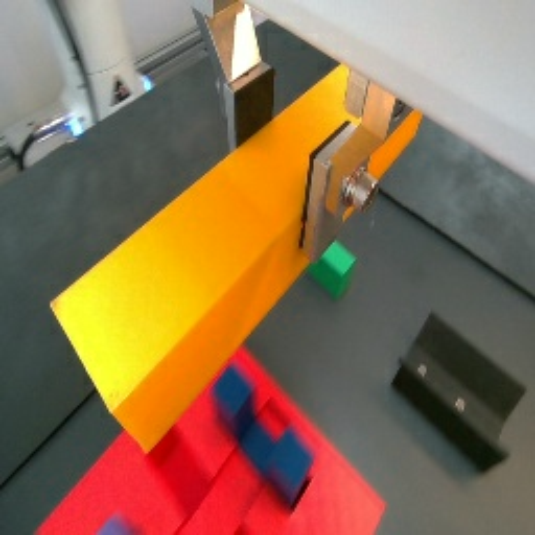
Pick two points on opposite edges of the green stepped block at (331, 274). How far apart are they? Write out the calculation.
Actual size ≈ 5.6 cm
Endpoints: (321, 285), (350, 256)
Apparent size = √((350 - 321)² + (285 - 256)²) = 41 px
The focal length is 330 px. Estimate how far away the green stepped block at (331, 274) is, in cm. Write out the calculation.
Distance = focal length · actual size / apparent size = 330 · 5.6 / 41 = 45.1 cm
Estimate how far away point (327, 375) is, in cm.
42.6
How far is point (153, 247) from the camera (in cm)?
12.7
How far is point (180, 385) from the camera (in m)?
0.125
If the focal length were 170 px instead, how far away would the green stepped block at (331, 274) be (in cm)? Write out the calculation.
Distance = focal length · actual size / apparent size = 170 · 5.6 / 41 = 23.2 cm
